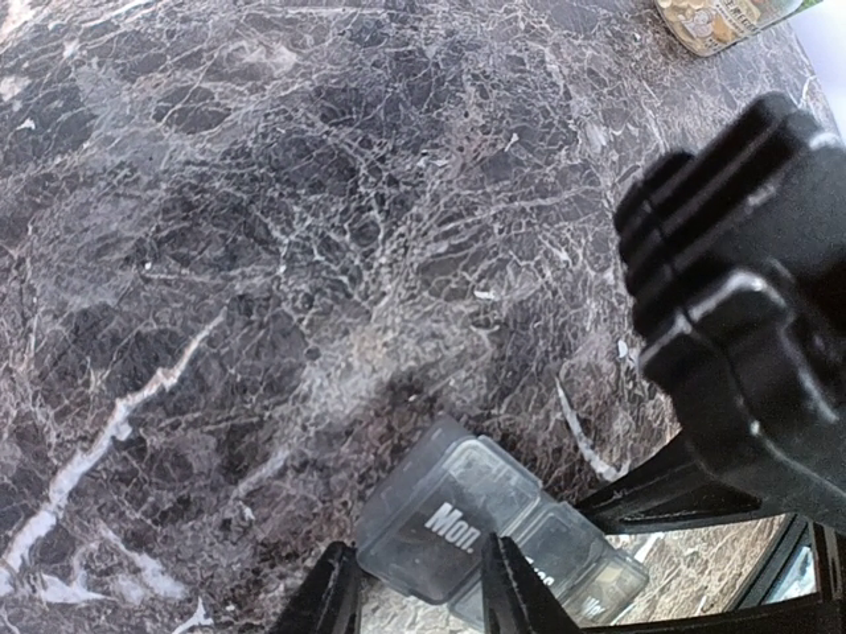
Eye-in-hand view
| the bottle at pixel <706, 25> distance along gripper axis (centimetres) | 14 |
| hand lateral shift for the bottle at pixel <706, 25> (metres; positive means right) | 0.14 |
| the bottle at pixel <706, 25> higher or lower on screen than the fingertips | higher |
